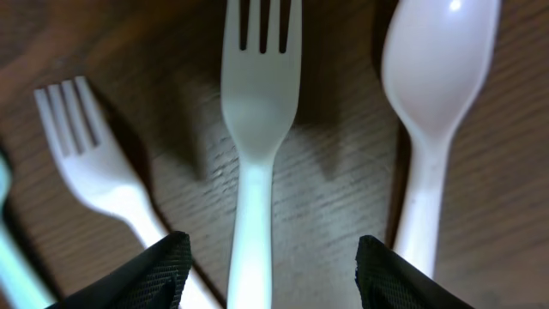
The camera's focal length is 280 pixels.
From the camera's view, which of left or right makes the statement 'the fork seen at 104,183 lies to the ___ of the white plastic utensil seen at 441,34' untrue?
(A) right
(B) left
(A) right

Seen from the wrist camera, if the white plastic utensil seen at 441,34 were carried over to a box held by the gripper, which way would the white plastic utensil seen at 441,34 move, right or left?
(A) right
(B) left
(B) left

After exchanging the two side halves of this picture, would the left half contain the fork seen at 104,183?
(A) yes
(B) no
(B) no

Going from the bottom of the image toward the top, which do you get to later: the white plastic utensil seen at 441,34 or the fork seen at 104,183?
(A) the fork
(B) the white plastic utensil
(B) the white plastic utensil

